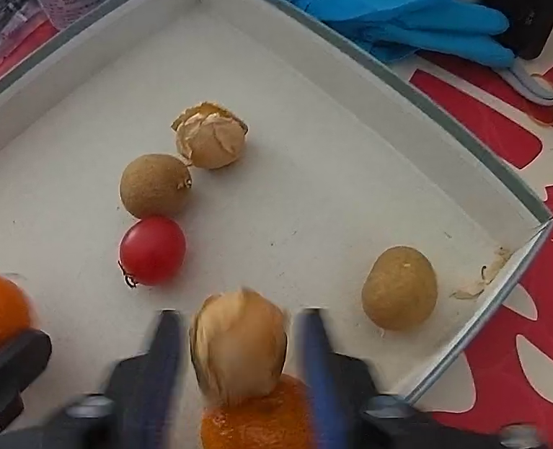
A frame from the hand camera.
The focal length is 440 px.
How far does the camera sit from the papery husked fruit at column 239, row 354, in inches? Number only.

4.2

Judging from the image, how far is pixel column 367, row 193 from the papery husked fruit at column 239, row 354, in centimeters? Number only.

8.9

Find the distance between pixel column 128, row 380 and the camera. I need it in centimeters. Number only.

9.1

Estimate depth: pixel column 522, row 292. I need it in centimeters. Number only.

15.2

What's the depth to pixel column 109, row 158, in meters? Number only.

0.186

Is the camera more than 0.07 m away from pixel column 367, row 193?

yes

